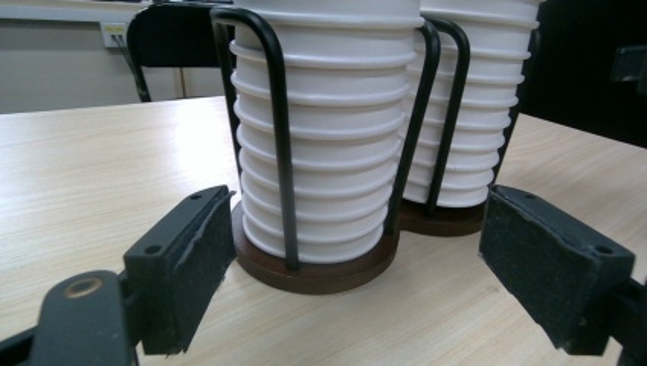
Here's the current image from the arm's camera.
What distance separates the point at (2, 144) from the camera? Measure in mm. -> 305 millimetres
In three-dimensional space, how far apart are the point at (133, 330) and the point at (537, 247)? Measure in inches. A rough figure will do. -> 3 inches
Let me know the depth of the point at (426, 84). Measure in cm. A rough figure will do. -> 16 centimetres
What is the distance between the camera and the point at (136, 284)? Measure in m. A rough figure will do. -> 0.07 metres
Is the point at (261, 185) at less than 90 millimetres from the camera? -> no
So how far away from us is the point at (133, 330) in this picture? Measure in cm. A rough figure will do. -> 6 centimetres
